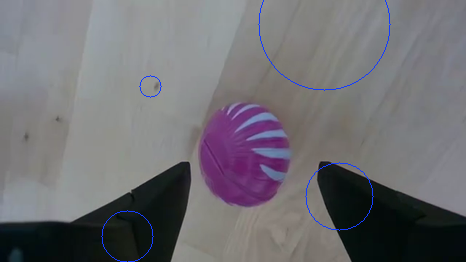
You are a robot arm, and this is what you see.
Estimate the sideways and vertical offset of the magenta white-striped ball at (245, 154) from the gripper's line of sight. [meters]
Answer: Translate 0.005 metres to the left and 0.008 metres up.
